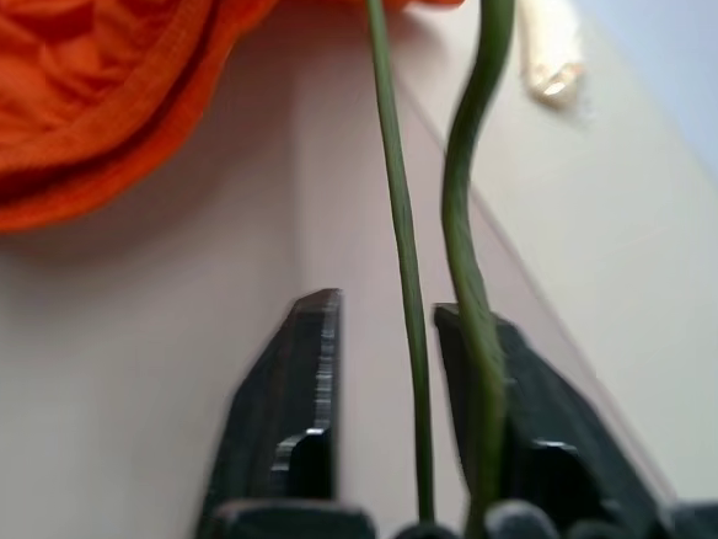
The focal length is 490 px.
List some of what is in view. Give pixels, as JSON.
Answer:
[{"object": "hanger", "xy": [391, 167]}]

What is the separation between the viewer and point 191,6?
158 millimetres

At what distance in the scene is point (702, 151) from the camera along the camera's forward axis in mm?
556

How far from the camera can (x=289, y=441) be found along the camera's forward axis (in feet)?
0.192

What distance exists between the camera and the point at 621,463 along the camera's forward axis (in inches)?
2.46

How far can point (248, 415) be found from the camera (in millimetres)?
64

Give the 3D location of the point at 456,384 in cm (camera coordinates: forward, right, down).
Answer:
(7.5, 1.5, 1.8)

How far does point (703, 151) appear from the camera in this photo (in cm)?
55.5

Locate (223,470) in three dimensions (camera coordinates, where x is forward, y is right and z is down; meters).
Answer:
(0.059, -0.017, 0.025)

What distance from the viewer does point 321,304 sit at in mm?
81

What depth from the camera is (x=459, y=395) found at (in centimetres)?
7.4
